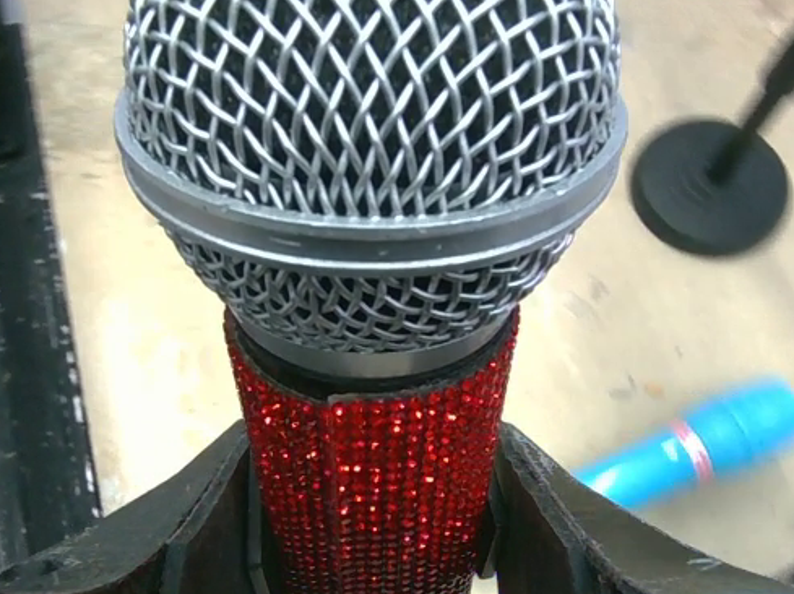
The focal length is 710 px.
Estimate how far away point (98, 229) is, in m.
0.500
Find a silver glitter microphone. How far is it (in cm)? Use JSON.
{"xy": [372, 124], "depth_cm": 6.1}
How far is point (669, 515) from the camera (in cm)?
42.4
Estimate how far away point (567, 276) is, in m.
0.480
